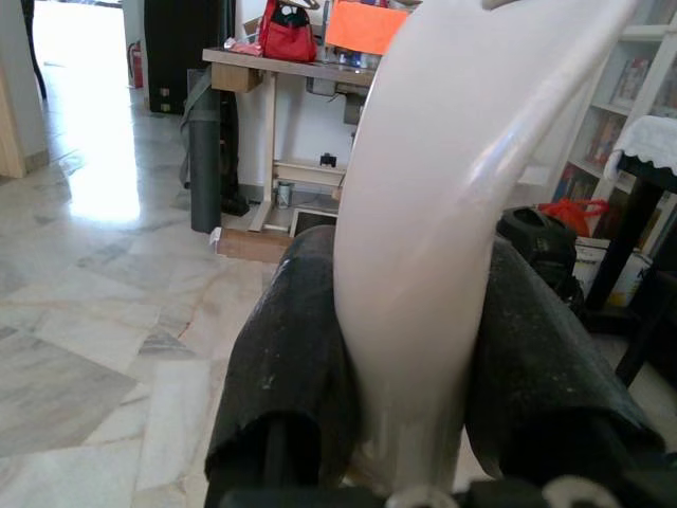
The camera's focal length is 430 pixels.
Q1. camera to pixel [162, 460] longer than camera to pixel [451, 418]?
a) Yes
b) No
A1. a

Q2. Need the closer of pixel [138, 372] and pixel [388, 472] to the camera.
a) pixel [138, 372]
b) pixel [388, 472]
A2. b

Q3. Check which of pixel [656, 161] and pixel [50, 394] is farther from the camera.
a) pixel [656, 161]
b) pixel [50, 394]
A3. a

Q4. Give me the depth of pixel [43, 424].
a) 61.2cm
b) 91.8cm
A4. b

